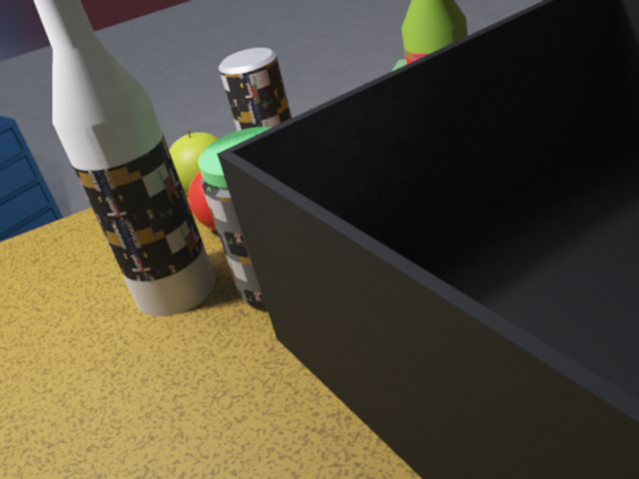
[INFO] farther item, the can at x=255, y=89 vs the point at x=627, y=383: the can at x=255, y=89
[INFO] farther item, the point at x=324, y=376 vs the point at x=271, y=112: the point at x=271, y=112
[INFO] farther item, the point at x=277, y=294 vs the point at x=524, y=166: the point at x=524, y=166
[INFO] the point at x=623, y=11 camera range: 60 cm
[INFO] sensor-to-point at x=593, y=44 distance: 62 cm
[INFO] true distance the point at x=627, y=383 to the can at x=255, y=89: 48 cm
